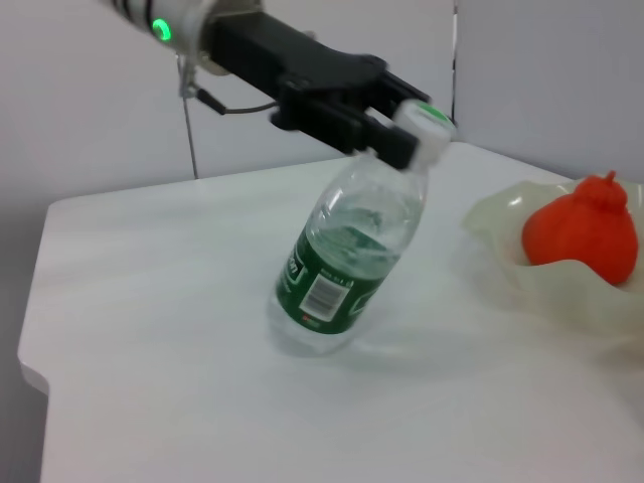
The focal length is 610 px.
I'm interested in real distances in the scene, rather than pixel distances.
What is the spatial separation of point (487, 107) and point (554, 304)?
510mm

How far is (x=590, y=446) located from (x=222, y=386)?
21.3 cm

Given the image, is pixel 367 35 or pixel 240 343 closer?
pixel 240 343

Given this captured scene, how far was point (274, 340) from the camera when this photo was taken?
17.01 inches

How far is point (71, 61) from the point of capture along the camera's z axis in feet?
2.42

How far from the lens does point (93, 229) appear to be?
671 mm

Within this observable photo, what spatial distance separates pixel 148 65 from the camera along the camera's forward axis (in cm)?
77.1

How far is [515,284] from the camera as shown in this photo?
45.5cm

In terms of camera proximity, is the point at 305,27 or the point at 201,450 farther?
the point at 305,27

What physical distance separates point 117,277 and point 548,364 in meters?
0.37

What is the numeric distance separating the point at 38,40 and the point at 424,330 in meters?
0.58

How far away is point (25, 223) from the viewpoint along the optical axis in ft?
2.56

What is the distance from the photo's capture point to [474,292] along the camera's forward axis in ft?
1.59

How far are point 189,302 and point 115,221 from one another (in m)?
0.25

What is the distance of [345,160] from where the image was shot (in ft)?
2.94

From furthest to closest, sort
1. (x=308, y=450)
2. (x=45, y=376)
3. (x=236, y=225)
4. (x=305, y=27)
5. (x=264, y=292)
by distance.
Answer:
(x=305, y=27), (x=236, y=225), (x=264, y=292), (x=45, y=376), (x=308, y=450)

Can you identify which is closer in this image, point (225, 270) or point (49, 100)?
point (225, 270)

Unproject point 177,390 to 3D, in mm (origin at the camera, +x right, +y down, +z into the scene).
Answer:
(-95, 93, 384)

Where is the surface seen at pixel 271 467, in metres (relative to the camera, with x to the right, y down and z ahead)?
(-0.030, 0.116, 0.316)

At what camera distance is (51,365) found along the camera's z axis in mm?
419

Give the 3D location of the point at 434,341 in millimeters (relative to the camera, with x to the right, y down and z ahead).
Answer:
(72, 68, 419)

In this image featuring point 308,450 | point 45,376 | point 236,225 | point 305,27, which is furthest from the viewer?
point 305,27

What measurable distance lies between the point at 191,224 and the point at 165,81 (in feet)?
0.75
